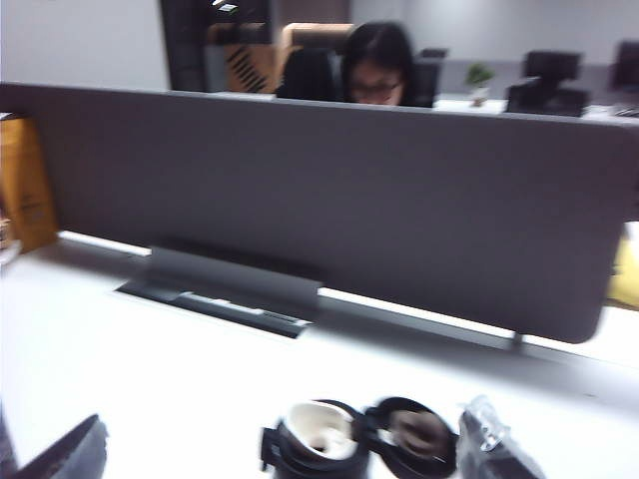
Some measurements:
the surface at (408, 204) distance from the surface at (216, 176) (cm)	35
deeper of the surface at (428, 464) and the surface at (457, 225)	surface at (457, 225)
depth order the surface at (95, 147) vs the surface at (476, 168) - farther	surface at (95, 147)
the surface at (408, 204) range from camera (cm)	68
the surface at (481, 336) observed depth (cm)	72
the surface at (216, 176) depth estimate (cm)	80
